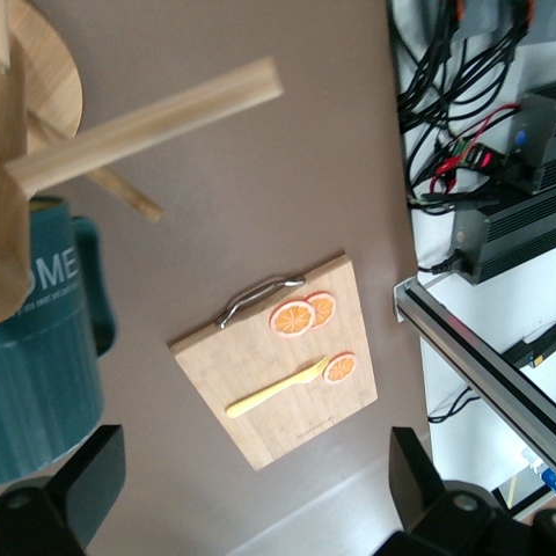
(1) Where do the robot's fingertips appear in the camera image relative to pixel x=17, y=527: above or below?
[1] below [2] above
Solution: 2
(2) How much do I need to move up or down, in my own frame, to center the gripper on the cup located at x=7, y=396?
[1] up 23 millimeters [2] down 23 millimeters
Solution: 1
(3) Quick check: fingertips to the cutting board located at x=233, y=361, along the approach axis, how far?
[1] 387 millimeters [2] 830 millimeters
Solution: 1
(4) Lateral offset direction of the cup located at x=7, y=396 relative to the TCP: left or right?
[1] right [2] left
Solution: 2
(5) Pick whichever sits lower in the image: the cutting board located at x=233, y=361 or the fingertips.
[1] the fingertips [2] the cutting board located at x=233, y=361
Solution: 1
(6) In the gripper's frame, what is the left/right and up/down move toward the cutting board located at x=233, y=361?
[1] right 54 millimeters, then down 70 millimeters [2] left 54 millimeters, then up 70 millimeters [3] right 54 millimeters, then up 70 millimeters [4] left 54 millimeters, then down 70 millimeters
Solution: 4
